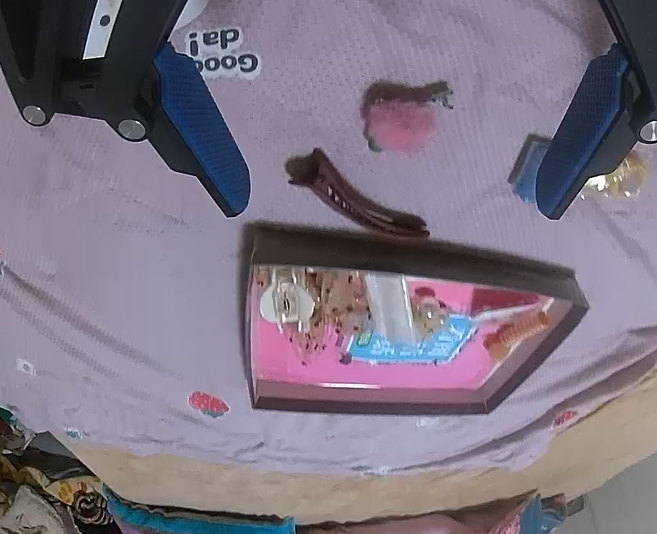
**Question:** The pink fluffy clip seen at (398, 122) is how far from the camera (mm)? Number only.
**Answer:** 212

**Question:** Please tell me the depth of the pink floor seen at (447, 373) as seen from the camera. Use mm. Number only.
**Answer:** 450

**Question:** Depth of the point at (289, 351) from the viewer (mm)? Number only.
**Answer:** 407

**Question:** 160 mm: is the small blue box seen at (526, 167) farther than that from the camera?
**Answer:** Yes.

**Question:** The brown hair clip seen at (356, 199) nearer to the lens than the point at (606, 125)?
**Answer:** No.

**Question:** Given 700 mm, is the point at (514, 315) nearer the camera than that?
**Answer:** Yes.

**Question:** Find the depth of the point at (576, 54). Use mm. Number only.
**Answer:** 188

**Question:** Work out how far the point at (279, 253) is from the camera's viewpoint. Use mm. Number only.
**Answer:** 283

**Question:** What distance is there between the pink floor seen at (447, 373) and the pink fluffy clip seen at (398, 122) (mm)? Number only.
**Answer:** 336

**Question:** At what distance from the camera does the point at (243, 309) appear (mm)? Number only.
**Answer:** 359

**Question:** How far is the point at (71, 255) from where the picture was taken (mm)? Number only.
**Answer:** 299

